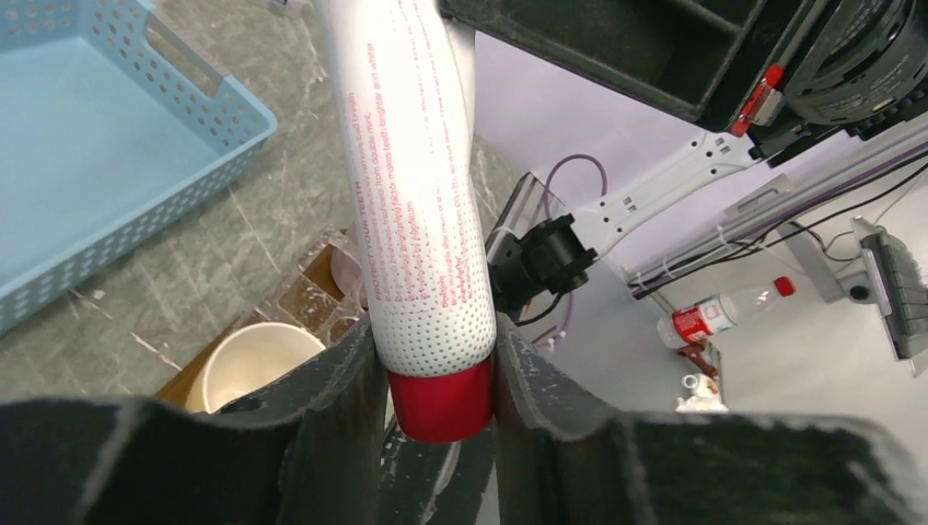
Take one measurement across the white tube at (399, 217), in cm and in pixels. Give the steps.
True size ≈ 2.8 cm
Endpoints: (358, 225), (474, 204)
Apparent size = sqrt((474 - 358)^2 + (225 - 204)^2) = 118 px
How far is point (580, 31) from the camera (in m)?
0.116
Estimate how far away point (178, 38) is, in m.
0.412
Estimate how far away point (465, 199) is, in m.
0.113
